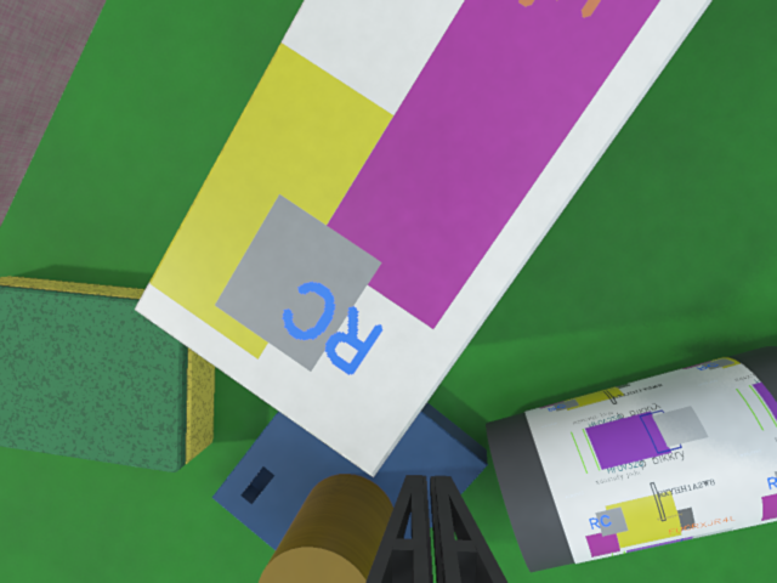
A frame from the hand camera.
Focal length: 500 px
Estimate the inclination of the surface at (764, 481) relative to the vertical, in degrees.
87 degrees.
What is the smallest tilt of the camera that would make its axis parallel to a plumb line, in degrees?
11 degrees.
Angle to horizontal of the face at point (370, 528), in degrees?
90 degrees.
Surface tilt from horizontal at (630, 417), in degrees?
59 degrees.
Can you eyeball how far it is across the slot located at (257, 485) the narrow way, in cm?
0.6cm.
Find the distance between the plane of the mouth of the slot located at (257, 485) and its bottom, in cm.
1.0cm.
